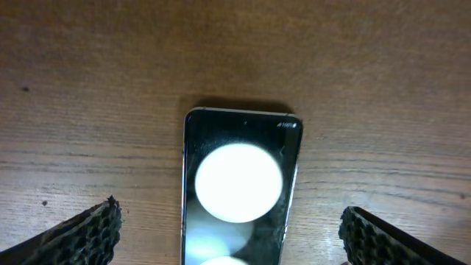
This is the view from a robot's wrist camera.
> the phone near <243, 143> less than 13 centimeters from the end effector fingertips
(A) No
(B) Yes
(B) Yes
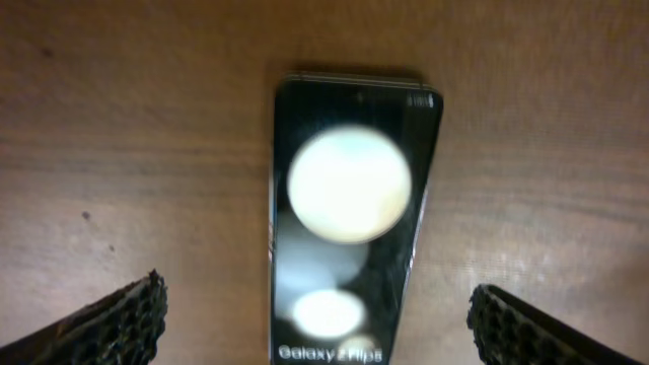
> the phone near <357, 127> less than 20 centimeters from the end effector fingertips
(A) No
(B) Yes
(B) Yes
